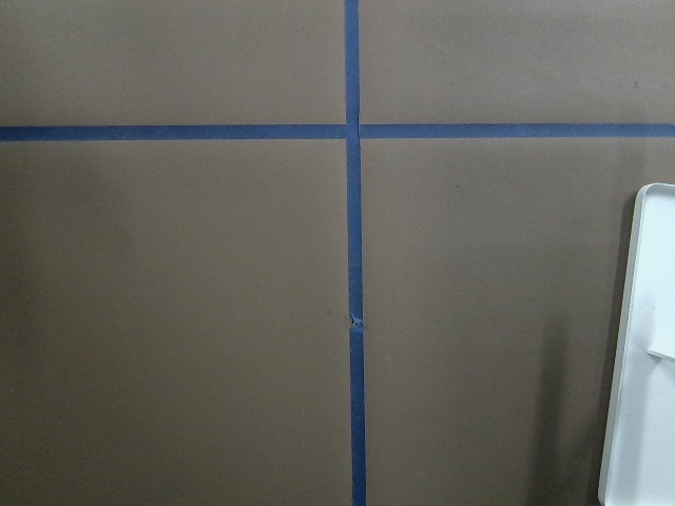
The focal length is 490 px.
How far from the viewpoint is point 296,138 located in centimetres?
33.9

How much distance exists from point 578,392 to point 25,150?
42.2cm

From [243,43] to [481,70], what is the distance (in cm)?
16.6

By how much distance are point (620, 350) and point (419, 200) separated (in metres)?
0.184

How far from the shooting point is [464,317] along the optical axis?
0.350 meters

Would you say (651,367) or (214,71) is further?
(651,367)

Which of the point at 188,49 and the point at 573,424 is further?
the point at 573,424

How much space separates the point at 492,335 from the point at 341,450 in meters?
0.135

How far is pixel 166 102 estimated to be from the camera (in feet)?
1.091

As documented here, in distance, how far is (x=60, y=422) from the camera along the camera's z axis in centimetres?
33.6

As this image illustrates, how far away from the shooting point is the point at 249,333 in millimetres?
341

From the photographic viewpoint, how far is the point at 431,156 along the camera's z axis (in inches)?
13.56

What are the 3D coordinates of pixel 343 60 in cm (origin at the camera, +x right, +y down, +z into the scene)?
(0.4, -13.5, 33.9)

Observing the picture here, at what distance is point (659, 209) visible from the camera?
35.4 centimetres

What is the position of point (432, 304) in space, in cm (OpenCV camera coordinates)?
(6.7, 3.4, 34.8)

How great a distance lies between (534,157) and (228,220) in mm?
220

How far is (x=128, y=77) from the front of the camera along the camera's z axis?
1.085ft

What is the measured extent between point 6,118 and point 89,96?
0.185ft

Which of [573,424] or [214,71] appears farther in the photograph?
[573,424]

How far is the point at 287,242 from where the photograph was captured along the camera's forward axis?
1.118 feet

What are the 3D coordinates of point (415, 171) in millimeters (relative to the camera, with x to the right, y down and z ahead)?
(54, -59, 344)
